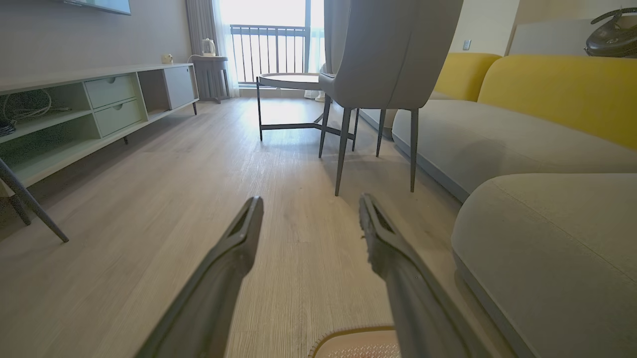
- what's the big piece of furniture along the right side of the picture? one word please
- sofa
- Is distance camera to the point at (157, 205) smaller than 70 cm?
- No.
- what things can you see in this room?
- there's a chair, a sofa with yellow backs, a coffee table, a low unit with drawers, a small side table, curtains and a railing outside the window.
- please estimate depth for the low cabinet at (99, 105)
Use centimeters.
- 128.7 cm.
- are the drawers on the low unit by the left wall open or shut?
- the drawers are shut.
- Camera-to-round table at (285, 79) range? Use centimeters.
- 157.3 cm.
